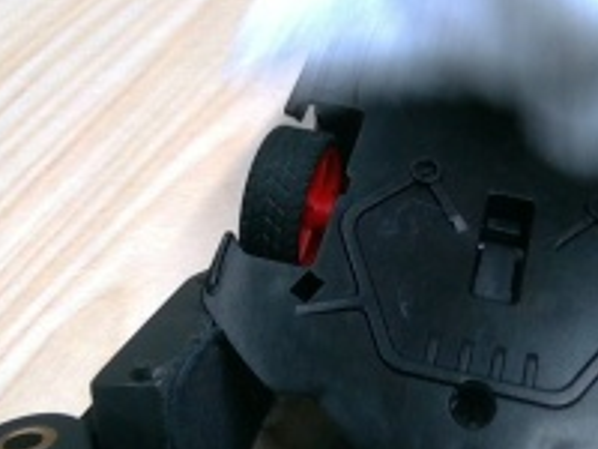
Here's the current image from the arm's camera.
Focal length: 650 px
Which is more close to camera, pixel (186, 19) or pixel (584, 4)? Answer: Pixel (584, 4)
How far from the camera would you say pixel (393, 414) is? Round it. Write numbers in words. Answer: Seven centimetres
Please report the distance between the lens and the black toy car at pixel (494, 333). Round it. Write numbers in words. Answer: Seven centimetres
